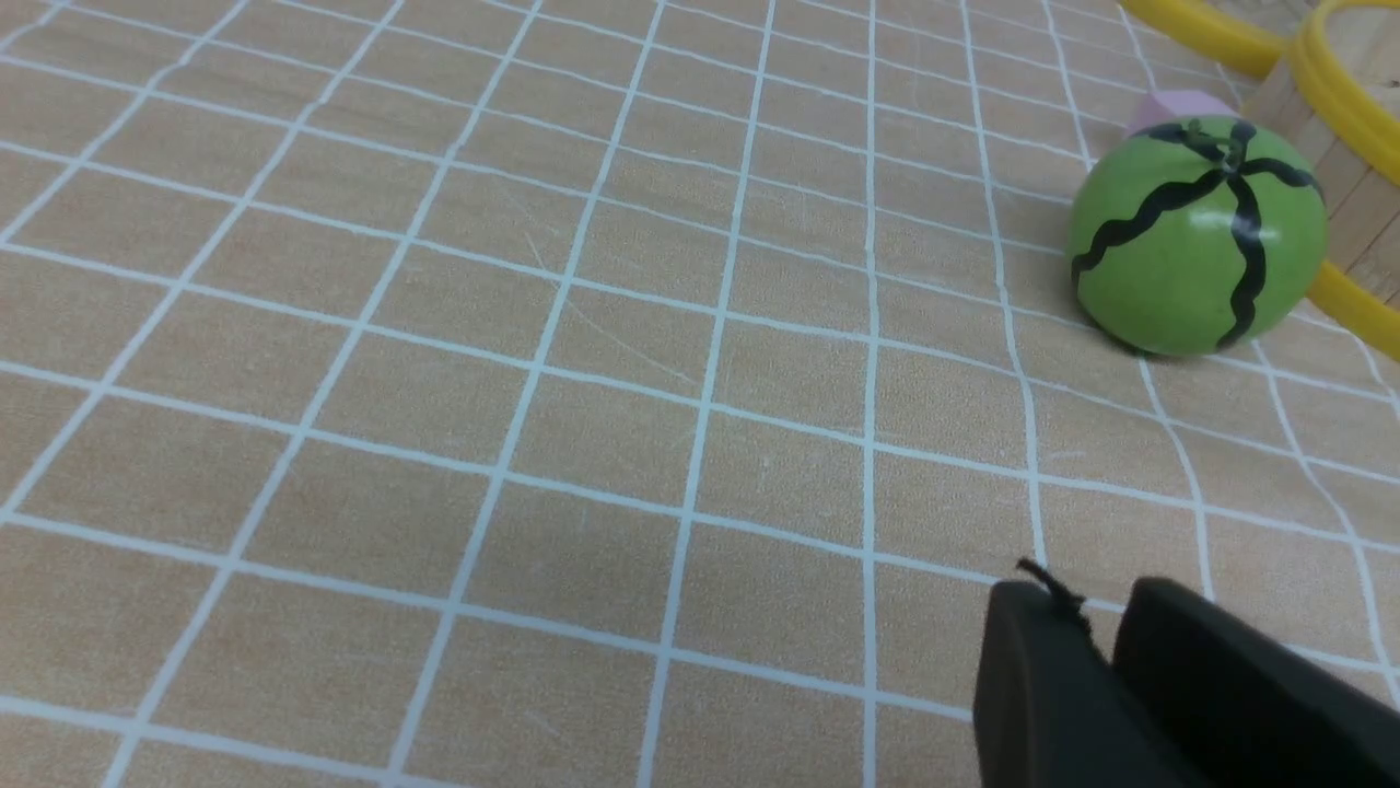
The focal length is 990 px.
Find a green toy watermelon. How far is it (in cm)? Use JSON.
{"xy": [1198, 231], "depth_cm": 28.9}
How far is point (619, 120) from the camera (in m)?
0.363
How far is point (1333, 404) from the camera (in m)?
0.342
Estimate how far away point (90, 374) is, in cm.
23.5
